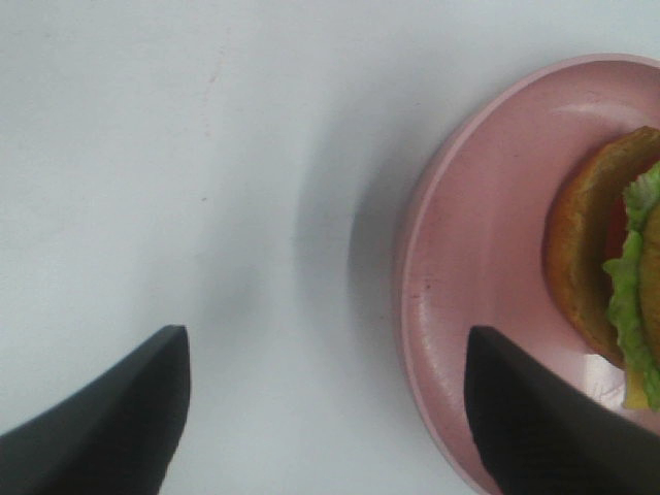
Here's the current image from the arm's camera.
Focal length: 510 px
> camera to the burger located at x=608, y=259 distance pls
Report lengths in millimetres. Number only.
215
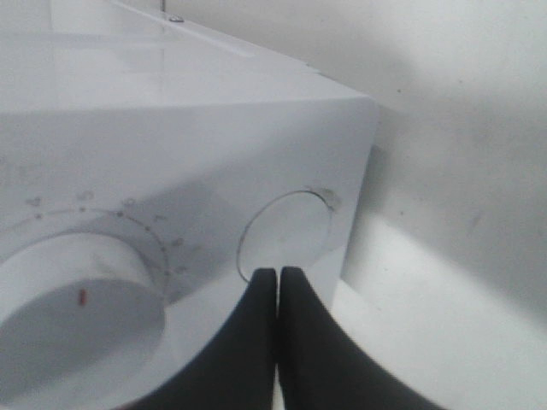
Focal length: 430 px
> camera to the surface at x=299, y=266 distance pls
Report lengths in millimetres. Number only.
143
